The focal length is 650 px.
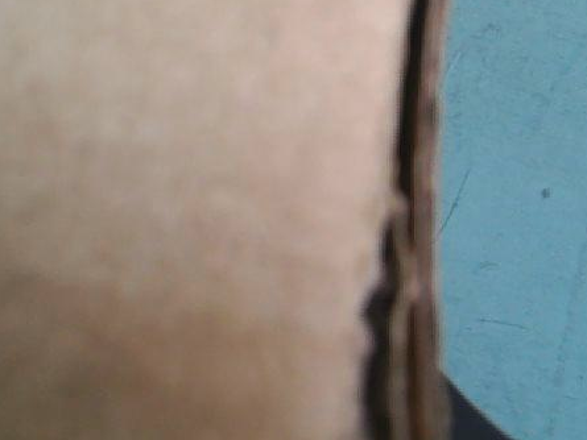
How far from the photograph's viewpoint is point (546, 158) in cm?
25.8

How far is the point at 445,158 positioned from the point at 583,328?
0.269 ft

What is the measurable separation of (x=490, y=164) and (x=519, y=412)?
9.3 centimetres

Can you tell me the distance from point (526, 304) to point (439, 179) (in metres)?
0.057

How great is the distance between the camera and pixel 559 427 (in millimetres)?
237

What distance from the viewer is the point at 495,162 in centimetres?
25.7

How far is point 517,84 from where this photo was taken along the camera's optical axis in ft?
0.868

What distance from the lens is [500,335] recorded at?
0.796 feet

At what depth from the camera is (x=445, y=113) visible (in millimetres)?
260

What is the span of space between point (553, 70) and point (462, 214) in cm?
7.7

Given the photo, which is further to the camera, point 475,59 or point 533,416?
point 475,59

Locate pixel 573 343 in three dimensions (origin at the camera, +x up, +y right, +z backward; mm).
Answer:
(-46, 104, -243)

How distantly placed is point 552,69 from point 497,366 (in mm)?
125

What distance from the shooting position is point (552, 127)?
261 millimetres

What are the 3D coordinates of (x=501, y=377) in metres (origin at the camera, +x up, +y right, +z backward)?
(-0.057, 0.076, -0.239)

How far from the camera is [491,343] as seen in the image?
9.52 inches

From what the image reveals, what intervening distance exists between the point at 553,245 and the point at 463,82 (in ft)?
0.246

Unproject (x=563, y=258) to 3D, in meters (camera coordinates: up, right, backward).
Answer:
(-0.015, 0.105, -0.250)

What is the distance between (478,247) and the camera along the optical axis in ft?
0.817
